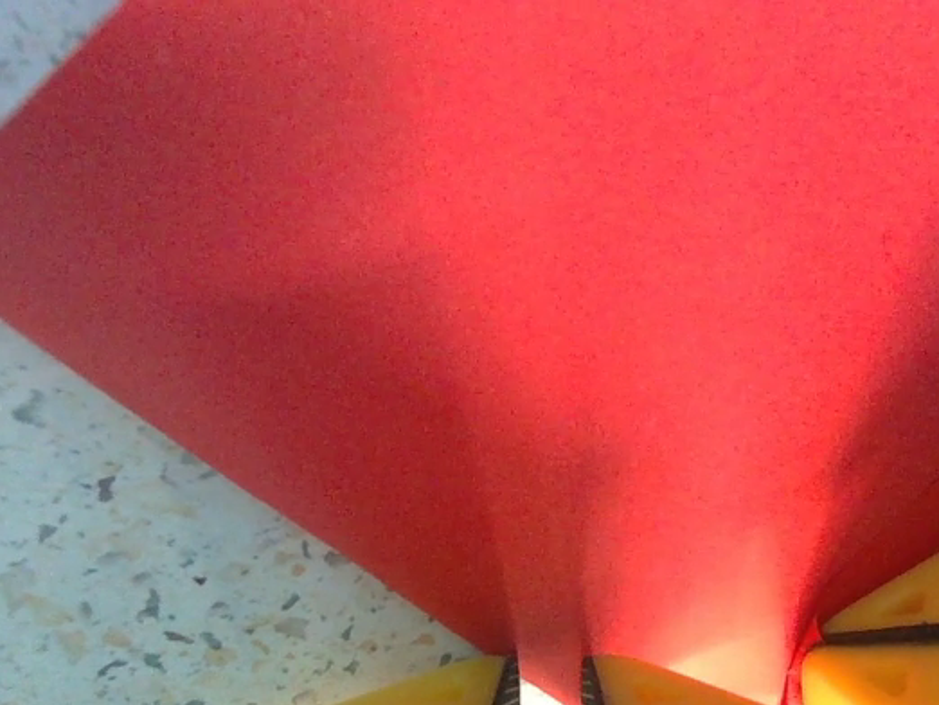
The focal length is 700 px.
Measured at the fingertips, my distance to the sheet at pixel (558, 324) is 1.9 inches.
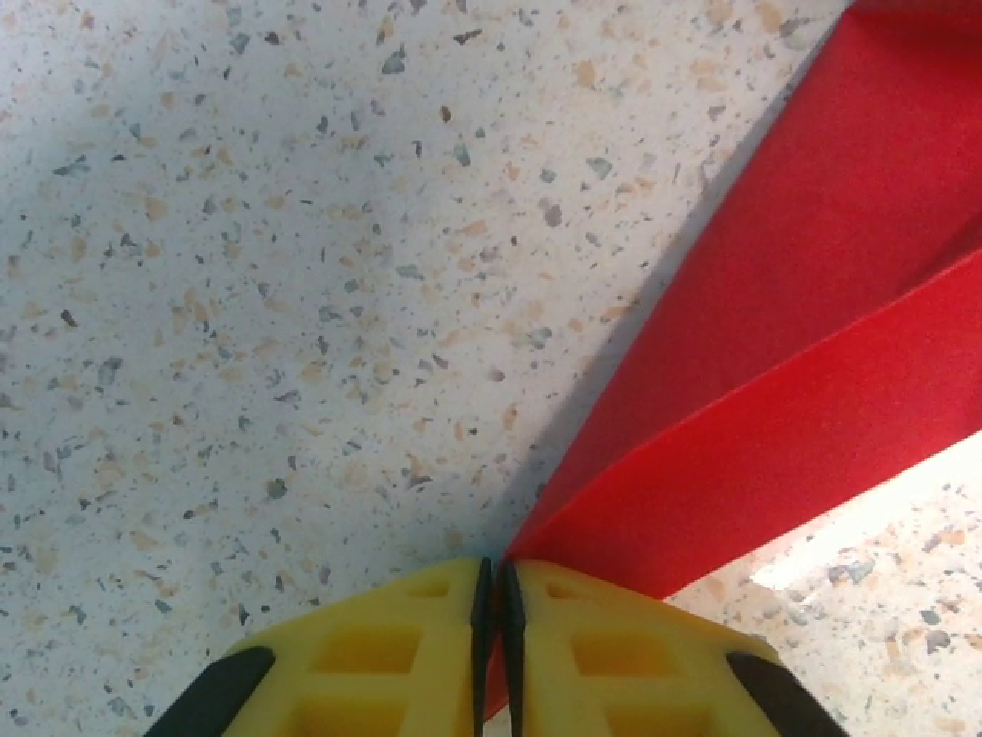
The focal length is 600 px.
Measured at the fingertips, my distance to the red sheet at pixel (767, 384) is 2.0 inches.
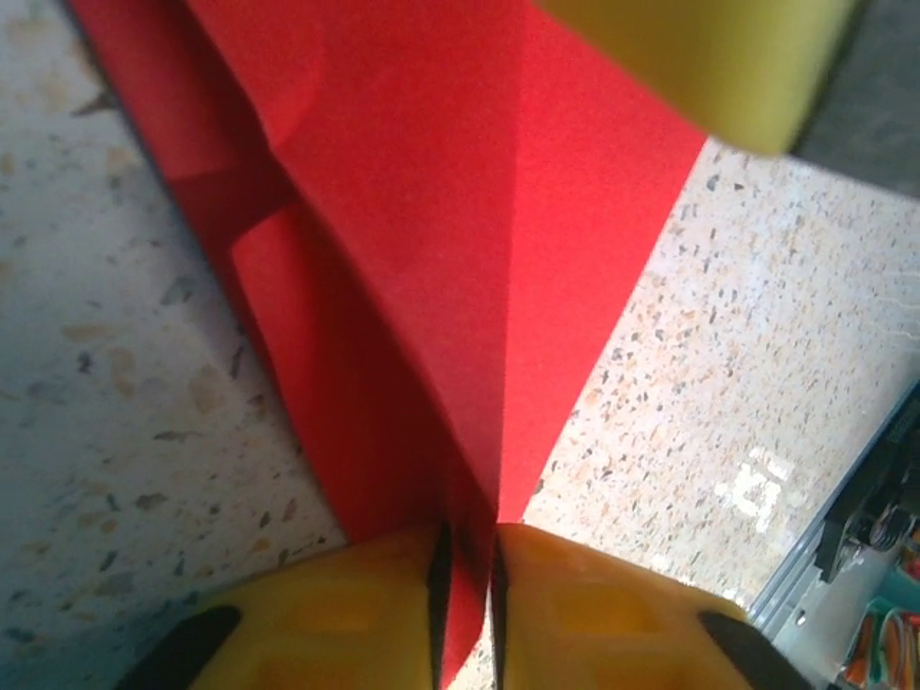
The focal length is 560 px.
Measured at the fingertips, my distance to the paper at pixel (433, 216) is 2.2 inches.
